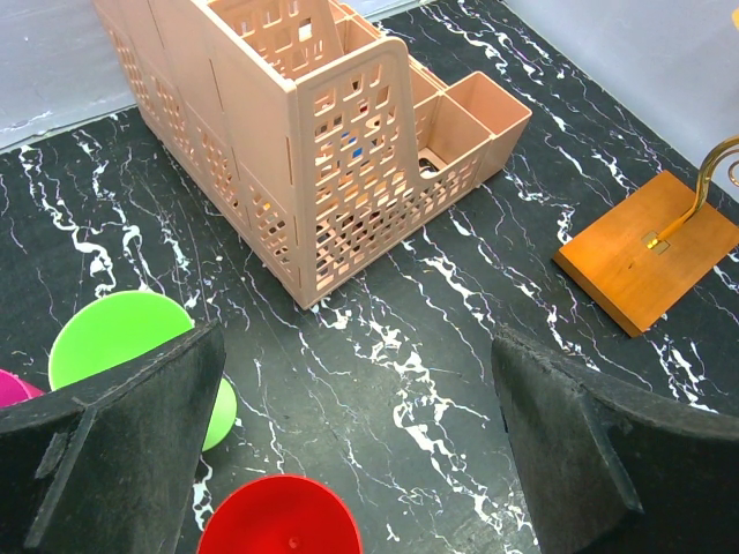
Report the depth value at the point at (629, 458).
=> Roughly 2.8 inches.
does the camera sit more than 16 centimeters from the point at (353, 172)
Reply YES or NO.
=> YES
